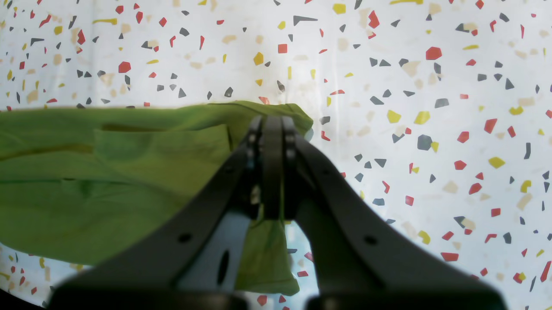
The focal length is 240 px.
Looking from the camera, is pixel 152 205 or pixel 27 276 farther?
pixel 27 276

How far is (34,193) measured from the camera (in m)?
0.222

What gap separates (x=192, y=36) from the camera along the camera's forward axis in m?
0.242

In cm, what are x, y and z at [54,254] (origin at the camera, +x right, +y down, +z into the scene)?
(-20.9, 9.4, 22.0)

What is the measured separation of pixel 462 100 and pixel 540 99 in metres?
0.065

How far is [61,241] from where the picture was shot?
0.219 m

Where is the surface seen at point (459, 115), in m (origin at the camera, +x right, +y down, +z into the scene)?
(0.166, -0.036, 0.212)

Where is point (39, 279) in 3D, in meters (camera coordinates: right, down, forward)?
(-0.263, 0.139, 0.257)

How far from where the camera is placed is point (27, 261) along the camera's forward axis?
26.0 cm

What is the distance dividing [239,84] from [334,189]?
18.8 cm

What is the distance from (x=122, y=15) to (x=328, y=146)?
25.9cm

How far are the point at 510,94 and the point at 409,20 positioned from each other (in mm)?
112

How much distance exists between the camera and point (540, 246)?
0.203 meters

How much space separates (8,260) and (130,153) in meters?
0.220

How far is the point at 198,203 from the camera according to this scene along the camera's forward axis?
70 mm

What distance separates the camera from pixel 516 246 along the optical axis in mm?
205

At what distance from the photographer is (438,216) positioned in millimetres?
213

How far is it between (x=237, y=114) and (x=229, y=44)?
0.272 feet

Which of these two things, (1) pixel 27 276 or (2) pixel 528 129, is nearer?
(2) pixel 528 129

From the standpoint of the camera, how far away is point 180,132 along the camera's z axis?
20.8cm
